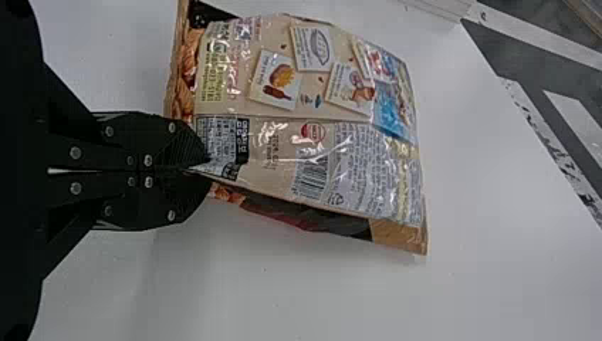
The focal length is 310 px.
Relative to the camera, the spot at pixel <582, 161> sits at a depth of 224 centimetres.
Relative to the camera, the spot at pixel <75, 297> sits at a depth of 15 centimetres.
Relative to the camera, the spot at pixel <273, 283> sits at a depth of 19 centimetres.
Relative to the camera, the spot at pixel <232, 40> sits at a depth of 21 centimetres.
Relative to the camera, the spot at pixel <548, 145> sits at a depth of 216 centimetres.
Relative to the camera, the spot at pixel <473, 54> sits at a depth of 51 centimetres.
